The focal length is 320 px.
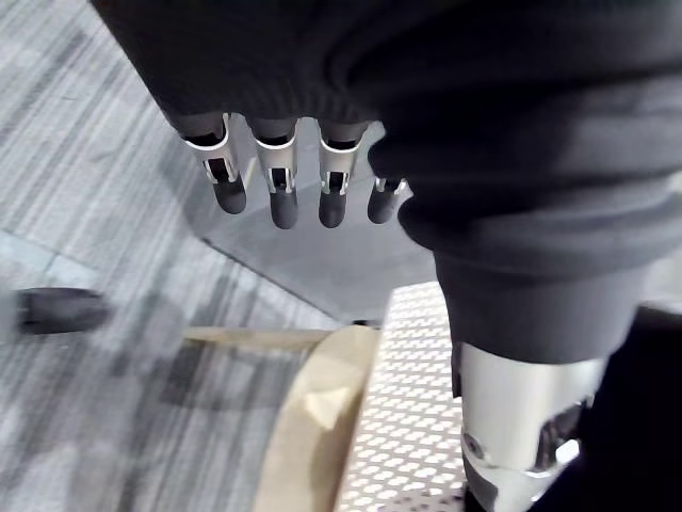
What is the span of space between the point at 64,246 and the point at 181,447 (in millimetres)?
382

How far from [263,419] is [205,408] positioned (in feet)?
0.447

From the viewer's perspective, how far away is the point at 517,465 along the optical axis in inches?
3.36

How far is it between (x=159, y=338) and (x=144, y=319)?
0.042 meters

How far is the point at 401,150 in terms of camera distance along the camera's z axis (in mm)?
61

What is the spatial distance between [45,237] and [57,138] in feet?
0.531

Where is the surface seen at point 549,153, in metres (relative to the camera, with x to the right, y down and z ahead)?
(0.029, -0.017, 0.047)

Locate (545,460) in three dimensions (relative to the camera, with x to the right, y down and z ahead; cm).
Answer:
(4.8, 4.8, 8.0)

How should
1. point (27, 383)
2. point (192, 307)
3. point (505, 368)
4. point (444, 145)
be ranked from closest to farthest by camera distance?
point (444, 145)
point (505, 368)
point (27, 383)
point (192, 307)

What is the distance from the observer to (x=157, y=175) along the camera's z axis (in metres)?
0.607

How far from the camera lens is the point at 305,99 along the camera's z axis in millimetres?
70

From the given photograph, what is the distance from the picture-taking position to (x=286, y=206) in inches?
6.35

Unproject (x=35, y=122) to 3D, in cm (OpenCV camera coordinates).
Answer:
(-48.1, -22.1, 49.1)

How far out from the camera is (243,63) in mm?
61

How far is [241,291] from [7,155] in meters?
0.412

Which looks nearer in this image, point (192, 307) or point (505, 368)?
point (505, 368)

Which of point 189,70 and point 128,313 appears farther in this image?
point 128,313

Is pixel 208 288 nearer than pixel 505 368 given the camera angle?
No

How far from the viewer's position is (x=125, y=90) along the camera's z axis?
0.586 meters

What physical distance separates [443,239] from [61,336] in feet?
2.008

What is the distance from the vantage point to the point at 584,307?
6.1 centimetres

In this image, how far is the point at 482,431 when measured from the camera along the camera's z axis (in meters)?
0.085

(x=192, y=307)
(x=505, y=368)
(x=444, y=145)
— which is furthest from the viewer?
(x=192, y=307)
